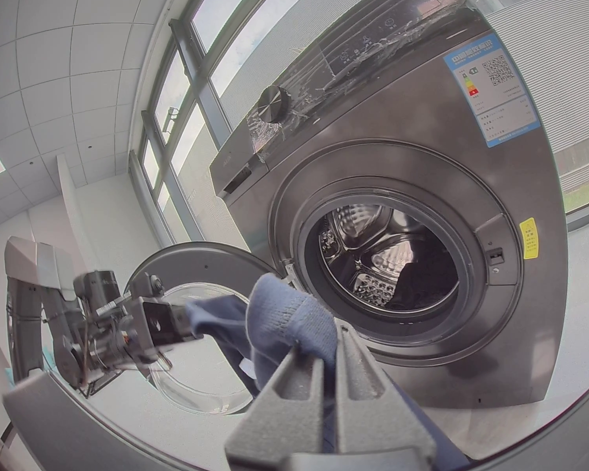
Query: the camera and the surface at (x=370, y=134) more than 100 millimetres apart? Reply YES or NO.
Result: YES
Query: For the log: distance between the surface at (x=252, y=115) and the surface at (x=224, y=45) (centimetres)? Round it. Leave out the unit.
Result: 155
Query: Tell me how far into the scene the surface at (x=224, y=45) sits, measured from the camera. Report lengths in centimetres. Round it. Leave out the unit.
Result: 115
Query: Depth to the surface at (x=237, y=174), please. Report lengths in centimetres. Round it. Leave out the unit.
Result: 40
